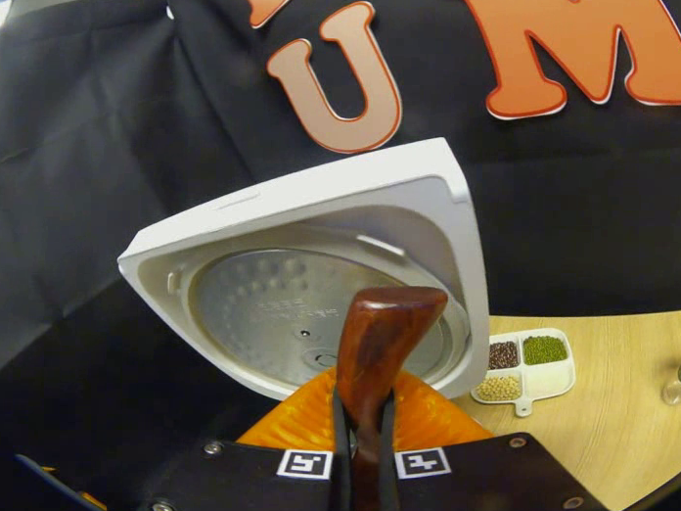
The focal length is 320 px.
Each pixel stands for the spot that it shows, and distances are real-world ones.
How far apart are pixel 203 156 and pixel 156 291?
705mm

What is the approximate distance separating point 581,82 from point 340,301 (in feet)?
1.382

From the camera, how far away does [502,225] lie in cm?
44.7

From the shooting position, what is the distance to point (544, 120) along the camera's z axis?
1.047 ft

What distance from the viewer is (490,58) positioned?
0.302m

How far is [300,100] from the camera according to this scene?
53.7 centimetres

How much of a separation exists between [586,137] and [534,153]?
0.086 m

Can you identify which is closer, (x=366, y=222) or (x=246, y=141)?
(x=366, y=222)

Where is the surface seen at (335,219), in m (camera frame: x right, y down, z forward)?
(-0.002, -0.017, 0.135)

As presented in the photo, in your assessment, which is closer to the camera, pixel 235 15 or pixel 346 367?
pixel 346 367

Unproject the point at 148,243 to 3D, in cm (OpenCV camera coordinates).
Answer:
(-10.9, -0.5, 15.3)

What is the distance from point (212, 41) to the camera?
0.547m

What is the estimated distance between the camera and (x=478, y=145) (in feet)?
1.292

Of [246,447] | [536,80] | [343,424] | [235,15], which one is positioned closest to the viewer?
[246,447]

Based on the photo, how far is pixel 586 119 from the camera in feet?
0.916

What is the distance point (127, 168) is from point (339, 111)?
0.527 m

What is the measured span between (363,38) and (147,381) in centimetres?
103.9

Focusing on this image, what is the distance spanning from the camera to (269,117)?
608 mm

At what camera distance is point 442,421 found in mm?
92

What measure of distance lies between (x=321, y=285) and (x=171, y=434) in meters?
0.904

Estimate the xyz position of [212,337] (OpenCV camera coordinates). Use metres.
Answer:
(-0.095, 0.070, 0.212)

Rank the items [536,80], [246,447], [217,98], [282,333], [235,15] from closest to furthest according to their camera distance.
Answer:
[246,447]
[282,333]
[536,80]
[235,15]
[217,98]

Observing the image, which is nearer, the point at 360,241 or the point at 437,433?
the point at 437,433
